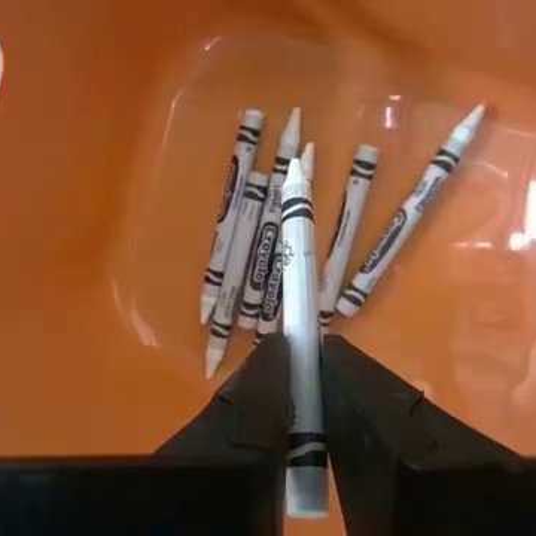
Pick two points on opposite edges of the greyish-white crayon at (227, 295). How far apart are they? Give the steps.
True size ≈ 9.0 cm
Opposite edges: (207, 375), (259, 174)
Size in the image = √((259 − 207)² + (375 − 174)²) = 208 px
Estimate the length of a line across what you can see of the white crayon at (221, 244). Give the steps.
True size ≈ 9.1 cm
Opposite edges: (202, 321), (255, 109)
Size in the image = √((255 − 202)² + (321 − 109)²) = 219 px
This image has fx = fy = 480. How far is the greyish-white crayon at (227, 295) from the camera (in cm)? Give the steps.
Depth = focal length × true size ÷ size in the image = 480 × 9.0 ÷ 208 = 20.8 cm
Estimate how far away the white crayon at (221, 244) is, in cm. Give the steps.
Depth = focal length × true size ÷ size in the image = 480 × 9.1 ÷ 219 = 19.9 cm
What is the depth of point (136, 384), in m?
0.197
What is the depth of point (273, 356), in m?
0.092
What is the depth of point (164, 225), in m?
0.212
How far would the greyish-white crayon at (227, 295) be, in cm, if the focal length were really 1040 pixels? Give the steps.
Depth = focal length × true size ÷ size in the image = 1040 × 9.0 ÷ 208 = 45.0 cm
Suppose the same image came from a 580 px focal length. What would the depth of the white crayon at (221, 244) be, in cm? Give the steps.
Depth = focal length × true size ÷ size in the image = 580 × 9.1 ÷ 219 = 24.1 cm
